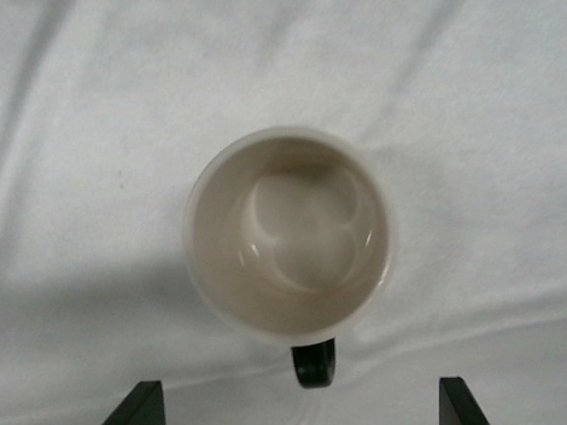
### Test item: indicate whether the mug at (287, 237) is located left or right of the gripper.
left

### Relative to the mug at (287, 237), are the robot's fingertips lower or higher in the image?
lower

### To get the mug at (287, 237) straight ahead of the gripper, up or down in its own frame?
up

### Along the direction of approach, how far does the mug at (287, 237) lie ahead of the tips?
around 11.7 cm

